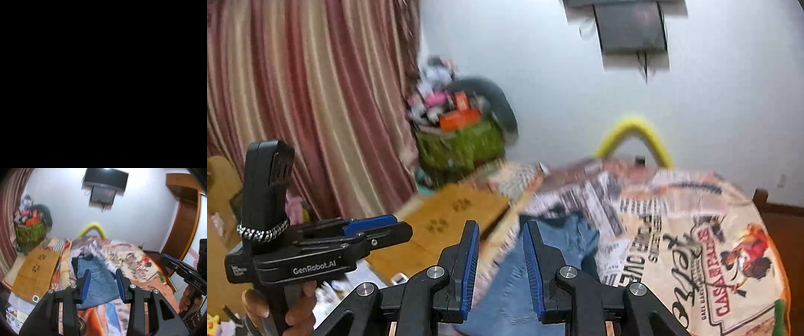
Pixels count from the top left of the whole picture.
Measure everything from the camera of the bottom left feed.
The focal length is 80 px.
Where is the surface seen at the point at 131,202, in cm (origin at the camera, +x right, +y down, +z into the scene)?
(54.5, -95.0, 127.2)

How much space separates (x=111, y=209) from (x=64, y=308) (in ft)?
5.007

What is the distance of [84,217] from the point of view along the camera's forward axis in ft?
4.363

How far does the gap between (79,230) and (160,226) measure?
2.015m

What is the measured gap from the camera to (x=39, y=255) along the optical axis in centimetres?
55.5

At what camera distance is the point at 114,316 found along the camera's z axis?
24.4cm

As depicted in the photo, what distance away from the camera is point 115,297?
329 millimetres

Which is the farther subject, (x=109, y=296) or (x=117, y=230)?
(x=117, y=230)

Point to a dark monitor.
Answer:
(106, 179)

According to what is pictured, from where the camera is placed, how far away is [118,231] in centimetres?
160.1

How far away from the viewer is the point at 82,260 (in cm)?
52.0

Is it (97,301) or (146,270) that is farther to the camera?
(146,270)

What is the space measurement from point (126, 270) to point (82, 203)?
1.281m

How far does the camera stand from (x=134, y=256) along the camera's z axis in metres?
0.754

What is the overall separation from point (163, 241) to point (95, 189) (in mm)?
2334

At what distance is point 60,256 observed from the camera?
663 millimetres

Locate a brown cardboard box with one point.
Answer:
(34, 269)

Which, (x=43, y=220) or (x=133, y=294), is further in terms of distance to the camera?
(x=43, y=220)

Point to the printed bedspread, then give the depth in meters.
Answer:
[139,266], 0.669 meters

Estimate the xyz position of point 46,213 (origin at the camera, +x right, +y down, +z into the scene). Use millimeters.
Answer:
(-991, -665, 1011)
